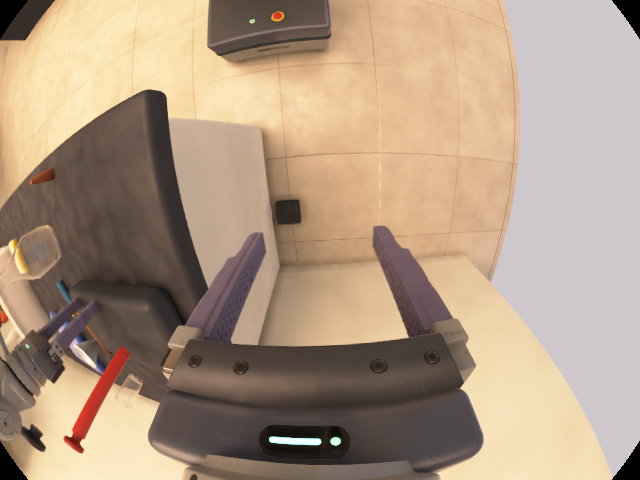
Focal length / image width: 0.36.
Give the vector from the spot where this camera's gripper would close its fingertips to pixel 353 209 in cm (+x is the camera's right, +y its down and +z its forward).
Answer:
(17.1, -15.4, 97.3)

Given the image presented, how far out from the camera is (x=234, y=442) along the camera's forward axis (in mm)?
33

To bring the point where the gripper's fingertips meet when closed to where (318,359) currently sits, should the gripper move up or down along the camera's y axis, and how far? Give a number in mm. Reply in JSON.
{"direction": "down", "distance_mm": 33}

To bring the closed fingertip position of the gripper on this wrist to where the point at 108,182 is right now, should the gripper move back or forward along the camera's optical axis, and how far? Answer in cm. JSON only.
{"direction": "forward", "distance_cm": 2.4}

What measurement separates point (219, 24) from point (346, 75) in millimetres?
607

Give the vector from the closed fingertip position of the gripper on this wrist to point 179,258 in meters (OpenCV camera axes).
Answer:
(-0.170, 0.023, 0.072)

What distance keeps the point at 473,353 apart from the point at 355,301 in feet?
1.81

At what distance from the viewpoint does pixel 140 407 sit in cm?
45.5

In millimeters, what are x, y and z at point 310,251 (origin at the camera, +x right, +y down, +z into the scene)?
(-52, 63, 1247)

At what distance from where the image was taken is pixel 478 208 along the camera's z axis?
1121 mm

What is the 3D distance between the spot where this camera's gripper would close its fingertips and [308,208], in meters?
0.99

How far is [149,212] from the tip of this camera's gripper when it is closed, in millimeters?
203

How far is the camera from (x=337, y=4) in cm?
67.4

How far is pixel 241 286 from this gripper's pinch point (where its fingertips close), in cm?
7.2

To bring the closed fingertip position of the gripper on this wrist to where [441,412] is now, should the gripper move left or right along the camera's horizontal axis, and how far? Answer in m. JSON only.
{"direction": "right", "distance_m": 0.028}

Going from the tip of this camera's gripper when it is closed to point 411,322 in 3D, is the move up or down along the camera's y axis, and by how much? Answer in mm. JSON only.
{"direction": "down", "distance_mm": 36}

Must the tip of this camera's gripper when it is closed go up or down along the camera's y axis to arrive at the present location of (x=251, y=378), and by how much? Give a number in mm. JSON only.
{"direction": "down", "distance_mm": 37}

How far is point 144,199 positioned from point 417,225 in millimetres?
1220

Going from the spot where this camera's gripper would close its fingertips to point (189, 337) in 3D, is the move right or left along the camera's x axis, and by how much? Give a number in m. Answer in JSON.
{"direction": "left", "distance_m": 0.048}

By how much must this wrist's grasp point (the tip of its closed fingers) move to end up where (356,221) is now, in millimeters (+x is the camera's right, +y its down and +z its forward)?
(191, -95, 1001)
